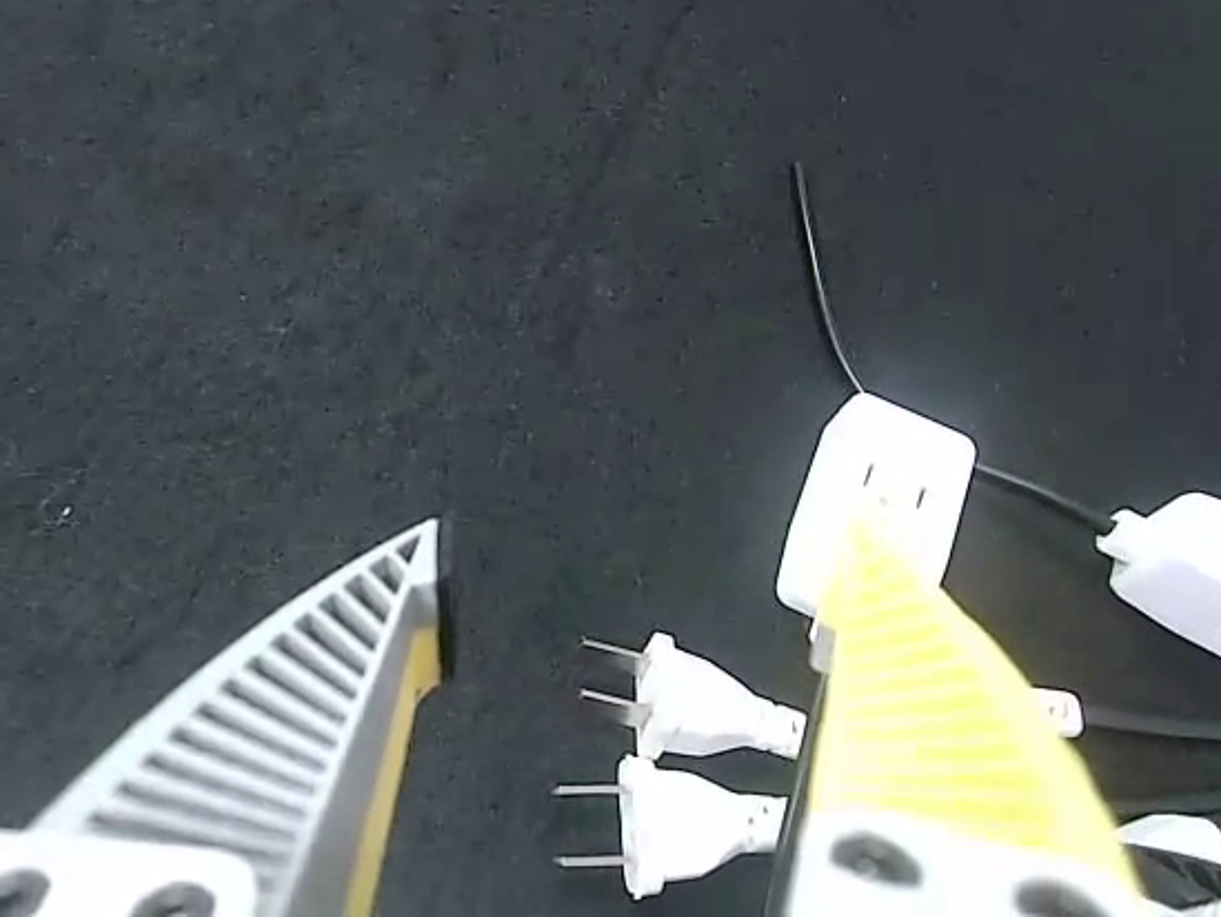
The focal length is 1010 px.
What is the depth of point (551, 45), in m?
0.283
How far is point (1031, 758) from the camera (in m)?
0.083
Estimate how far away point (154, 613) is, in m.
0.209
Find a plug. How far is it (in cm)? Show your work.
Pixel: (693, 707)
Opposite edges: (692, 656), (692, 756)
Apparent span = 756 - 656 = 100 px
True span ~ 1.9 cm
Distance from the camera = focal length * true span / apparent span = 1010 * 1.9 / 100 = 19.2 cm
